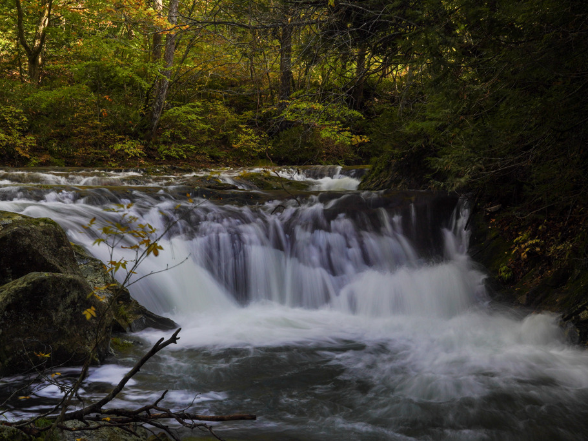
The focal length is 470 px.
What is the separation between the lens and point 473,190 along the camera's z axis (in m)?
8.28

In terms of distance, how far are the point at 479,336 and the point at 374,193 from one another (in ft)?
12.9

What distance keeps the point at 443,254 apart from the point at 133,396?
224 inches

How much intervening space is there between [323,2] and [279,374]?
13.1ft

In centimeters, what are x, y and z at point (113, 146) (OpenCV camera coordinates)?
(-630, -256, 1612)

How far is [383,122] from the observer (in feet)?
34.3

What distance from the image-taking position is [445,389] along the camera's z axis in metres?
4.60

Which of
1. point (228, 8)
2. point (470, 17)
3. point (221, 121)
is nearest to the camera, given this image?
point (470, 17)

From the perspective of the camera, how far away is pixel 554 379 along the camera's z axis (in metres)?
4.79

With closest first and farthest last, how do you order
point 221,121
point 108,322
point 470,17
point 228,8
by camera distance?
point 108,322 < point 470,17 < point 228,8 < point 221,121

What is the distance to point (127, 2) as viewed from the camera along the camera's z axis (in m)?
15.1

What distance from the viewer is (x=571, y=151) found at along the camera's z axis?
15.5 feet

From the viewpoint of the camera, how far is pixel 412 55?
16.1ft

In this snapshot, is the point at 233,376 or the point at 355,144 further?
the point at 355,144

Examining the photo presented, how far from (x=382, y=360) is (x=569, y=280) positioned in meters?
2.63

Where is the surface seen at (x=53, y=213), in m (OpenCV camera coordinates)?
(-3.94, -0.12, 7.55)

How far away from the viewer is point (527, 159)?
18.8ft

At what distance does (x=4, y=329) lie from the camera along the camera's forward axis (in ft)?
13.3

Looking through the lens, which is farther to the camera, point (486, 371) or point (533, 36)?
point (486, 371)

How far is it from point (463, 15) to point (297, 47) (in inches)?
75.4

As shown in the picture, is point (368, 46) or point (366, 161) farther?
point (366, 161)

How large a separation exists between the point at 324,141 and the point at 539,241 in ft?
39.5

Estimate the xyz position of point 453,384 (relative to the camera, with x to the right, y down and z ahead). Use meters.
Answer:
(1.58, 1.62, 4.69)
